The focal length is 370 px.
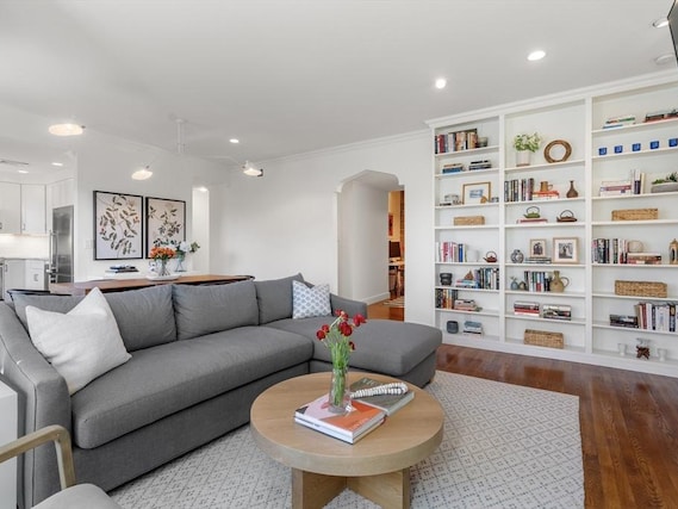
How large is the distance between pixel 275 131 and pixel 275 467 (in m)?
4.02

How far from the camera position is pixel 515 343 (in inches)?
162

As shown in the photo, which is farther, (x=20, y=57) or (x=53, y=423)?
(x=20, y=57)

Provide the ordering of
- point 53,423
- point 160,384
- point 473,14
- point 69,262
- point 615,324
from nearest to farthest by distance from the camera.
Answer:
point 53,423, point 160,384, point 473,14, point 615,324, point 69,262

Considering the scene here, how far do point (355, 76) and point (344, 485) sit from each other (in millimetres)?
3117

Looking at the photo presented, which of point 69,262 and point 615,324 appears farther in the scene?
point 69,262

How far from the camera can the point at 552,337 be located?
12.9 ft

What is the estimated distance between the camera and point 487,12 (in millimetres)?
2464

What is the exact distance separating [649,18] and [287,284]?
11.2 ft

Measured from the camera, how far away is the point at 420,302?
4926 mm

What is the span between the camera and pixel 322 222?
5923 mm

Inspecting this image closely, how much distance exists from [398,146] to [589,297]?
2.90 meters

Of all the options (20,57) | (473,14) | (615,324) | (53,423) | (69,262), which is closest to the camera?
(53,423)

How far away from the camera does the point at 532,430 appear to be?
2358mm

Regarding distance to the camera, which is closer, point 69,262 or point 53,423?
point 53,423

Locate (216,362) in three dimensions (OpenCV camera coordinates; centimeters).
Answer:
(-72, 64, 218)

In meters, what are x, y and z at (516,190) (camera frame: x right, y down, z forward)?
(1.93, -0.70, 4.09)

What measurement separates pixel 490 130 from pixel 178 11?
3480mm

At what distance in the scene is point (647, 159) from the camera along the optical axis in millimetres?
3630

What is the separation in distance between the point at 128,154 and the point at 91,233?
1220 mm

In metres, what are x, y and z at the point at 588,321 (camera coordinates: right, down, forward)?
(2.46, 0.66, 3.72)

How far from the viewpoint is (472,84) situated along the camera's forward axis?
3546 mm

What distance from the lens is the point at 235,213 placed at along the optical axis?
272 inches
